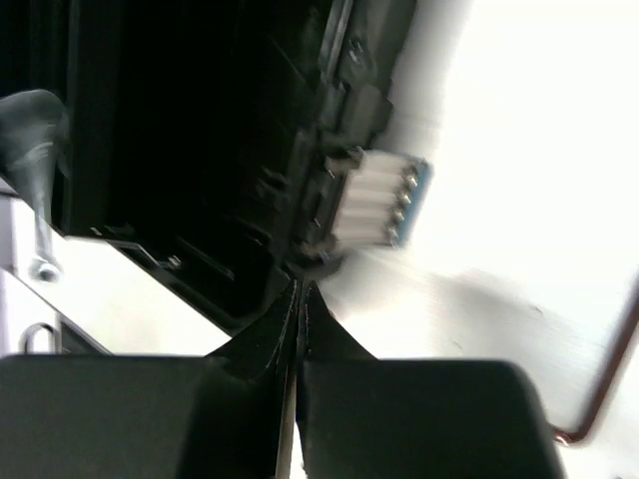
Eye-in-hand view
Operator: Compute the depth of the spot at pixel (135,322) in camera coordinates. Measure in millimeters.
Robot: 514 mm
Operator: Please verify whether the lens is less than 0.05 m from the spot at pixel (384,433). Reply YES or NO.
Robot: YES
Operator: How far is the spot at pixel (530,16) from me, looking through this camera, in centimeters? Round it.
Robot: 23 cm
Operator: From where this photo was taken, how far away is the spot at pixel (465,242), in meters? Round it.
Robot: 0.27 m
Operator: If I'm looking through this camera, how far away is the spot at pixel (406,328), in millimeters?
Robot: 309 mm
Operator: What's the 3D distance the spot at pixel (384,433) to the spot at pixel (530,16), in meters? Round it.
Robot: 0.28 m
